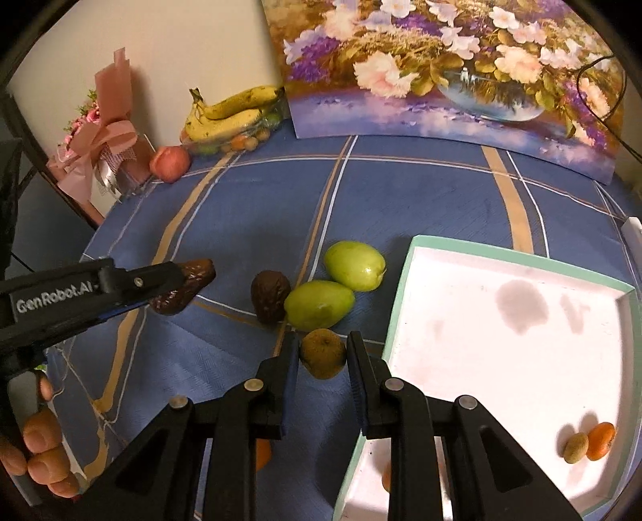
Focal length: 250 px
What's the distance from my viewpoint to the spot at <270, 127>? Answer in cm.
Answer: ~36.6 centimetres.
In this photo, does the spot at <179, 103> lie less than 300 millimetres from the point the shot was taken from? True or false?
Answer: False.
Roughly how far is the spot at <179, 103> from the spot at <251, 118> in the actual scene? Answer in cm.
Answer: ~26.5 centimetres.
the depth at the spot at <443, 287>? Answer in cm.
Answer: ~18.3 centimetres.
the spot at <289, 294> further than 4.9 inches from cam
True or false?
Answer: True.
